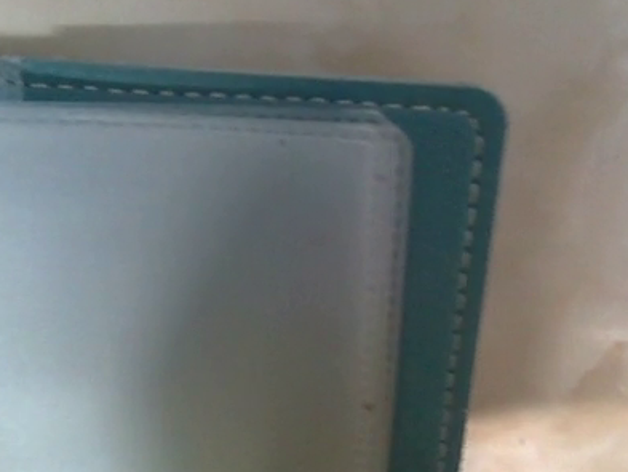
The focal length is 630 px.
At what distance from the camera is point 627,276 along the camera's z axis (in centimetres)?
10.0

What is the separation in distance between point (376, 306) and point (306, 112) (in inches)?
1.17

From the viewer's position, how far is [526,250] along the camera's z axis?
9.7 centimetres

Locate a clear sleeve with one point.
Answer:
(158, 312)

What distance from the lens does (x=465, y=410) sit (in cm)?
10.1

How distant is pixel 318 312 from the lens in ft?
0.304

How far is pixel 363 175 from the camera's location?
3.43 inches

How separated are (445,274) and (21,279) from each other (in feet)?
0.195

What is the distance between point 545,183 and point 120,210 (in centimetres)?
6.1

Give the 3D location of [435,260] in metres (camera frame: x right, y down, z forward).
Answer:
(0.018, 0.004, 0.092)

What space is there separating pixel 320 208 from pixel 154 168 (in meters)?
0.022

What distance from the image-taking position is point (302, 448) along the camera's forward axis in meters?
0.100

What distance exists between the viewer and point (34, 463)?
3.83 inches

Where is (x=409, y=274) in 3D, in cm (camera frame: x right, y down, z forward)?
(1.4, 0.6, 9.2)

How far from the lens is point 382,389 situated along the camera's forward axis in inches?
3.84
